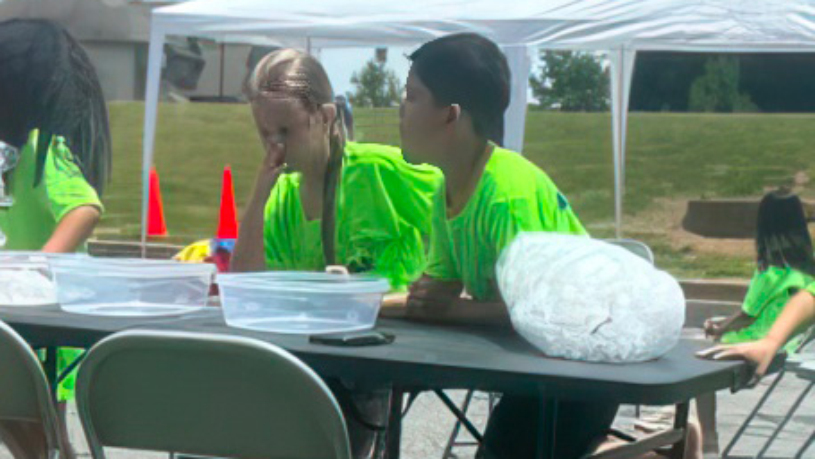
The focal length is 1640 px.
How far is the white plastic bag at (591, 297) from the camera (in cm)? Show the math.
Edge pixels: (497, 286), (685, 310)
True size: about 39.0 cm
Apparent size = sqrt((685 - 497)^2 + (310 - 286)^2) = 190 px
Distance = focal length * true size / apparent size = 1640 * 39.0 / 190 = 336.6 cm
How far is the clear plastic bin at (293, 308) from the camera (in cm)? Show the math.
Edge pixels: (218, 292), (388, 292)
True size: about 38.0 cm
Apparent size = 388 - 218 = 170 px
Distance = focal length * true size / apparent size = 1640 * 38.0 / 170 = 366.6 cm
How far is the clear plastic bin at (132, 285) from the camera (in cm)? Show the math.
Edge pixels: (53, 280), (211, 289)
True size: about 37.8 cm
Apparent size = sqrt((211 - 53)^2 + (289 - 280)^2) = 158 px
Distance = focal length * true size / apparent size = 1640 * 37.8 / 158 = 392.4 cm
